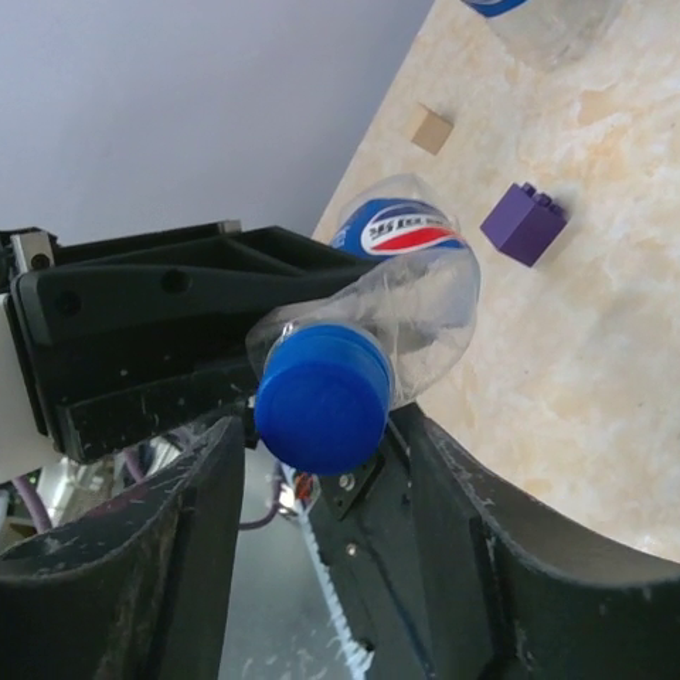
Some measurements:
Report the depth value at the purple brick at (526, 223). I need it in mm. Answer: Maybe 390 mm.
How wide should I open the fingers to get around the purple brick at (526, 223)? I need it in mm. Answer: About 43 mm.
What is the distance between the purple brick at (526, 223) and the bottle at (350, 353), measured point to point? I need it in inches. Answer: It comes to 12 in.
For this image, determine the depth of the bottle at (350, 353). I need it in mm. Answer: Approximately 132 mm.
